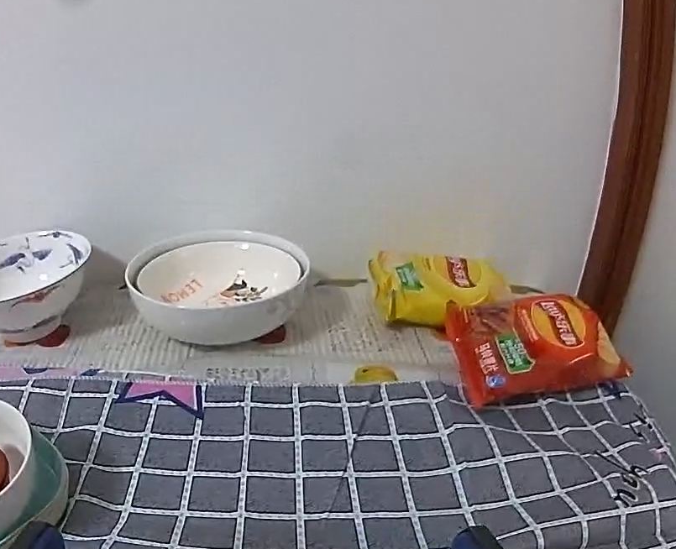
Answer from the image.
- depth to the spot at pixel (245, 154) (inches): 23.7
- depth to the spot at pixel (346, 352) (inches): 20.6
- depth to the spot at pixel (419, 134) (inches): 24.6
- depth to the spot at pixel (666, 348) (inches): 23.4
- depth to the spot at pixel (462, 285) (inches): 23.3
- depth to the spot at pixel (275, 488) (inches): 14.0
